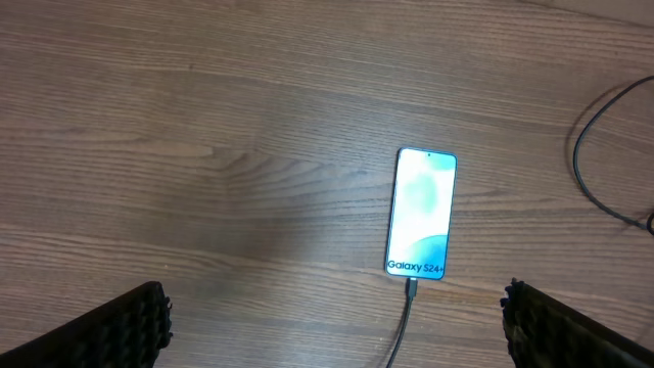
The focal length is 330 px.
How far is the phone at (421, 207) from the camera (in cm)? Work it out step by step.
Real size ~ 15.7 cm
Edge pixels: (413, 277), (428, 150)
Size in the image = sqrt((428 - 413)**2 + (277 - 150)**2) = 128 px
Depth = focal length * real size / size in the image = 330 * 15.7 / 128 = 40.5 cm
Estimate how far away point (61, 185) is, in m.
0.376
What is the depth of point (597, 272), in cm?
44.2
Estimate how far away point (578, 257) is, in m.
0.439
